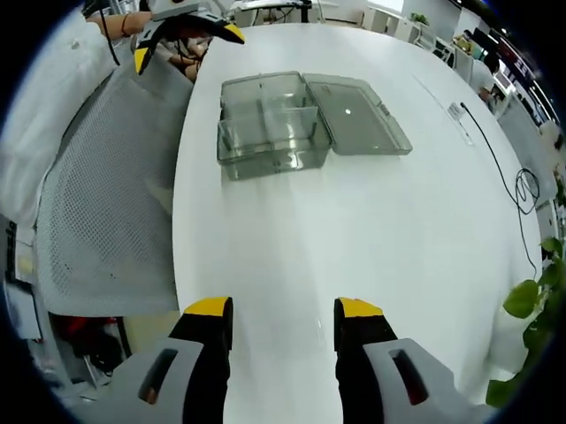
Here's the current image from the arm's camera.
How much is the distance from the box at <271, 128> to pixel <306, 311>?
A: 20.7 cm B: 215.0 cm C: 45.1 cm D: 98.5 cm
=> A: 20.7 cm
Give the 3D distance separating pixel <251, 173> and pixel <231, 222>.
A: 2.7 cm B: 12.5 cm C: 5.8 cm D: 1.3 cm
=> C: 5.8 cm
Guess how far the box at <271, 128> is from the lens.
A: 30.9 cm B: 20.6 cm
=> B: 20.6 cm
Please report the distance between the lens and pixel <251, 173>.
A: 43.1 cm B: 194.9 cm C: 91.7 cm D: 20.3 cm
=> D: 20.3 cm
